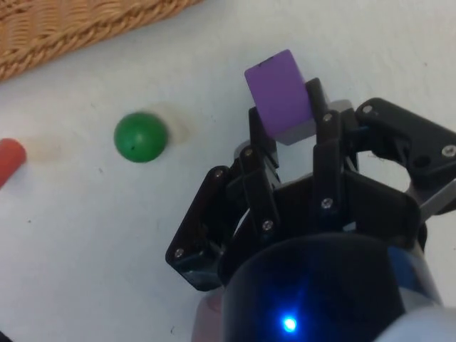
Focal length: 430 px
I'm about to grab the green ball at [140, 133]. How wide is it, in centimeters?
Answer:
approximately 4.4 centimeters
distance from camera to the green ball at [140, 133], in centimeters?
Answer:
approximately 35.1 centimeters
